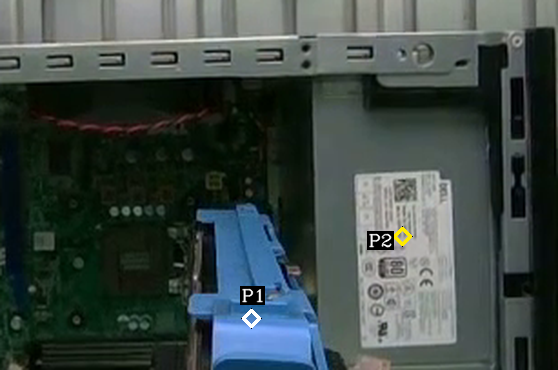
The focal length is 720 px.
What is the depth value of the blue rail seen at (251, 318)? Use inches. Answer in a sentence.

Judging by eye, the blue rail seen at (251, 318) is 5.2 in from the camera.

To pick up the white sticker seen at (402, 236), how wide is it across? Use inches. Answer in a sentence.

To grasp the white sticker seen at (402, 236), the gripper must open about 1.7 in.

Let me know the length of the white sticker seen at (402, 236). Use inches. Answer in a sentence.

The estimated length of the white sticker seen at (402, 236) is 3.1 in.

